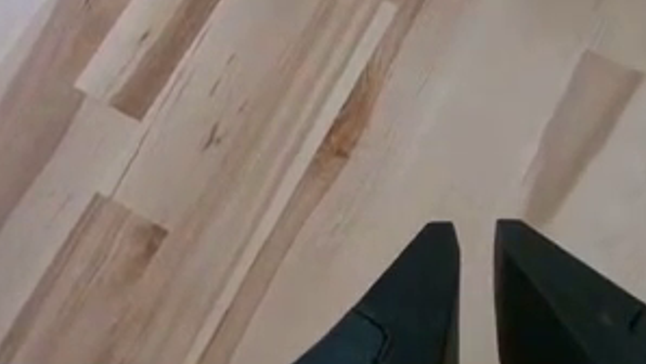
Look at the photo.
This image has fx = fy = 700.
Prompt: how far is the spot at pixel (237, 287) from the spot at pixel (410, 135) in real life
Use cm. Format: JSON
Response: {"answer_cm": 10.8}

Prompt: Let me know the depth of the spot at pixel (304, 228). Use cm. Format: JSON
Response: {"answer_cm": 33.7}

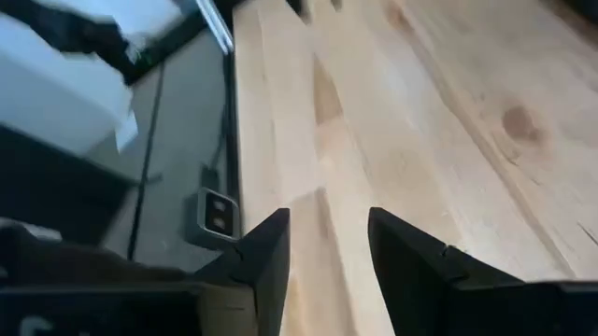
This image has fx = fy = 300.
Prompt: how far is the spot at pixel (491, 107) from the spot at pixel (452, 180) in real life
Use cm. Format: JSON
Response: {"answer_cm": 6.6}

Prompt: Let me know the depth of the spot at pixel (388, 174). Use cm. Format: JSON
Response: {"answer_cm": 24.9}

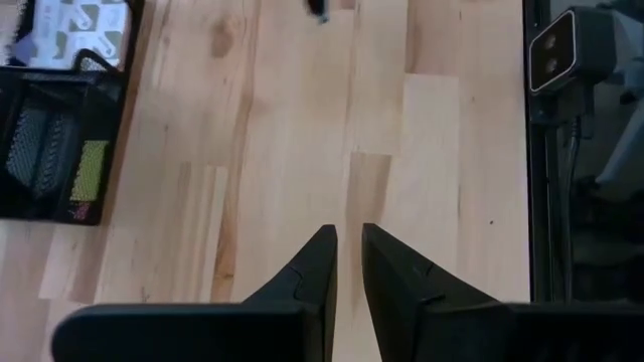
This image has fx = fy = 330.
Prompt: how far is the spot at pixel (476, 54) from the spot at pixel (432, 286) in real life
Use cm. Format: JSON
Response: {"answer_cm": 25.6}

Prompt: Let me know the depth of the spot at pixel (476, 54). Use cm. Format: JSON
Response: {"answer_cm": 26.4}

